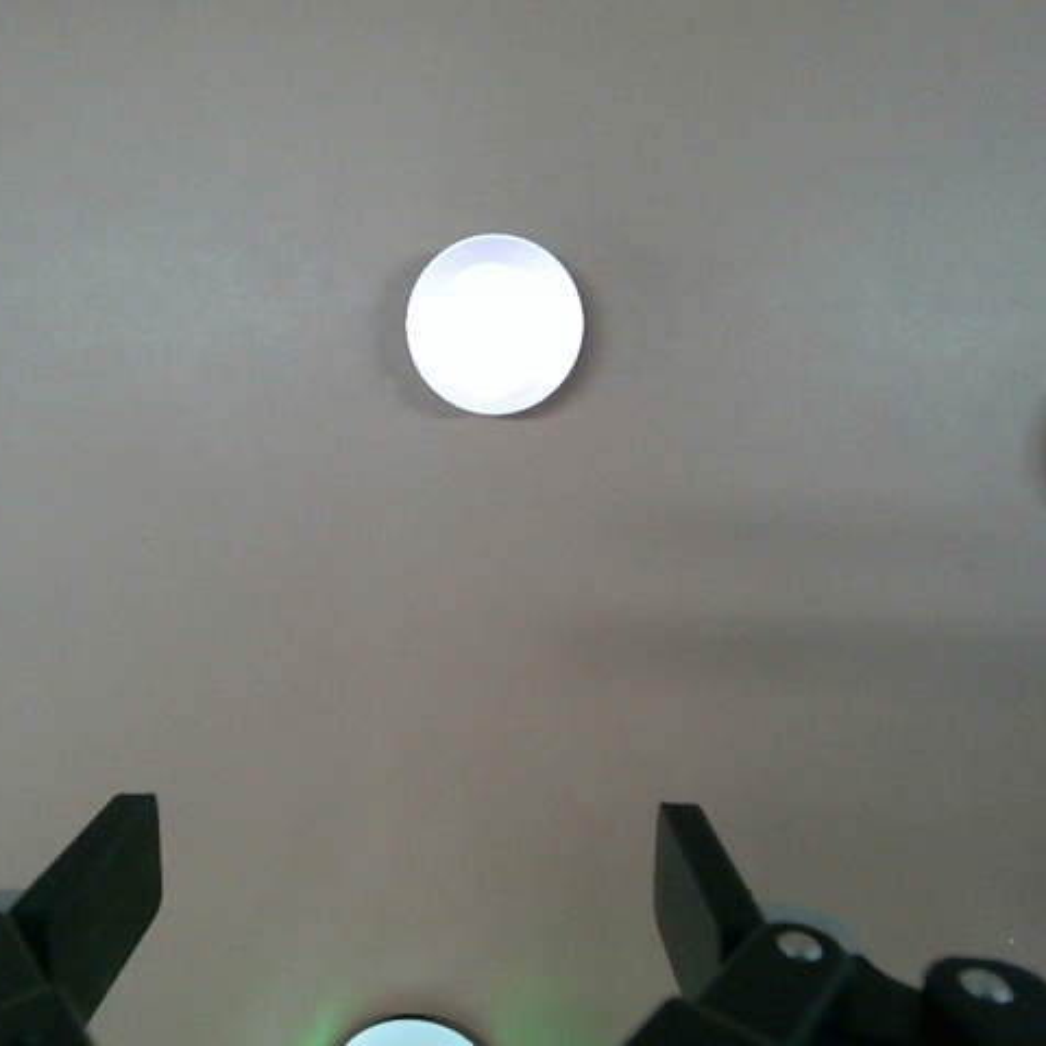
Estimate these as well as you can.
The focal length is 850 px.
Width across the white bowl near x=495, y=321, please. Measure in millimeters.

124

